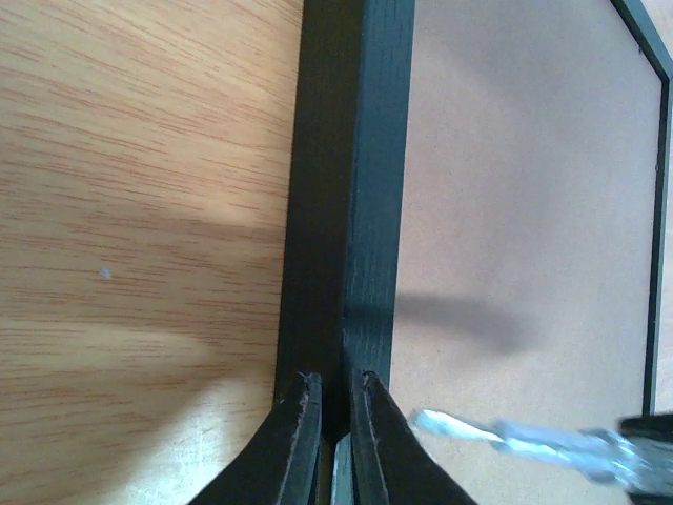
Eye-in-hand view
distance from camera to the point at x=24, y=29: 0.073 meters.
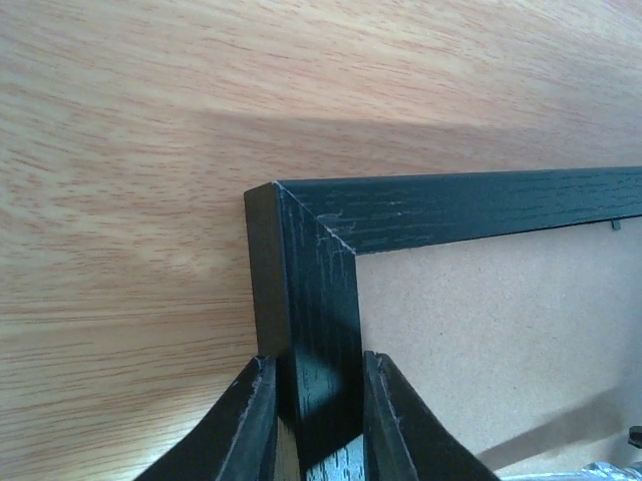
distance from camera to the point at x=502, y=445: 0.150 meters.
